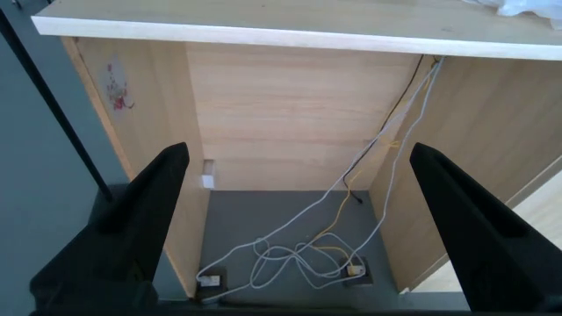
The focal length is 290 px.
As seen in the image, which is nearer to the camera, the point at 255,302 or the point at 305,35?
the point at 305,35

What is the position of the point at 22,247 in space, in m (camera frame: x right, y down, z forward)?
(-0.975, 0.306, 1.116)

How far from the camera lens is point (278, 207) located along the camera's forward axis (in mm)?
1268

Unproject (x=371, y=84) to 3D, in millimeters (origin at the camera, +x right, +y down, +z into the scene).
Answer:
(285, -257, 933)

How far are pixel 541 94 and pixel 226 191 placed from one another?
107.0 centimetres

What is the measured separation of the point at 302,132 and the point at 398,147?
0.355 m

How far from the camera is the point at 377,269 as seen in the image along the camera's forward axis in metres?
1.141

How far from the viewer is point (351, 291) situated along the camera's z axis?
108.8 centimetres

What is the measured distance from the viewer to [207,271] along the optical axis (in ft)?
3.573

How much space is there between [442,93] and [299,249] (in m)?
0.735

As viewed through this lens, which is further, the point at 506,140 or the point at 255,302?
the point at 255,302

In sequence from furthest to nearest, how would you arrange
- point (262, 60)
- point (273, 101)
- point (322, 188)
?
point (322, 188)
point (273, 101)
point (262, 60)

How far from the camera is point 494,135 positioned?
26.77 inches

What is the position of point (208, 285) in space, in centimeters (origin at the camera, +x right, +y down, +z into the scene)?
(-26.1, 42.8, 106.1)

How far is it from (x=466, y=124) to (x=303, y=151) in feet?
1.801

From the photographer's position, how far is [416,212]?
0.982 meters

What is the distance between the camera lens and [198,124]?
1005mm

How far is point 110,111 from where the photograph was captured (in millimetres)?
414

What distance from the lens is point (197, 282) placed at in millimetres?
1061

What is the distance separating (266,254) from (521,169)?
832 millimetres

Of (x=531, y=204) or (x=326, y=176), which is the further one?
(x=326, y=176)

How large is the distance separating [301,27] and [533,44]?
257mm

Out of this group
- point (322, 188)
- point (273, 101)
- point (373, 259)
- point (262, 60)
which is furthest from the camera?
point (322, 188)
